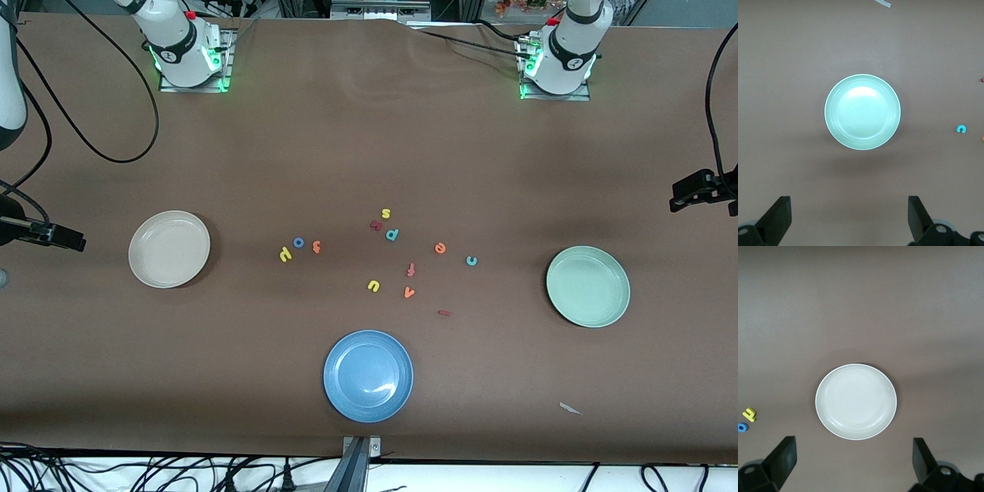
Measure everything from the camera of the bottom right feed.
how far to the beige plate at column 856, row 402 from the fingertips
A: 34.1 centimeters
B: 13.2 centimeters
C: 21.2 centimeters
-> A
